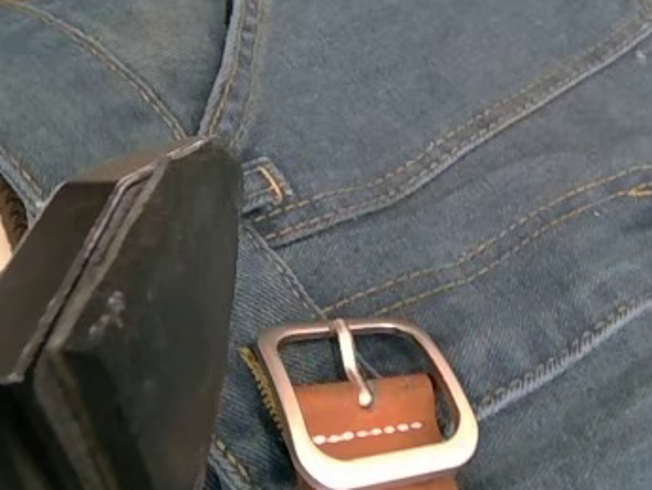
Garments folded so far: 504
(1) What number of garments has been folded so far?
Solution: So far, 504 garments have been folded.
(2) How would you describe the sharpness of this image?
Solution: The image is somewhat soft, with fine details slightly blurred.
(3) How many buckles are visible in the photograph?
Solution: One buckle.
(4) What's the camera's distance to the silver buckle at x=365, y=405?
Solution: Around 156 mm
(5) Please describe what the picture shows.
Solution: The picture shows a brown leather belt with a metal buckle lying on blue denim clothing, with a dark gripper part at the left.
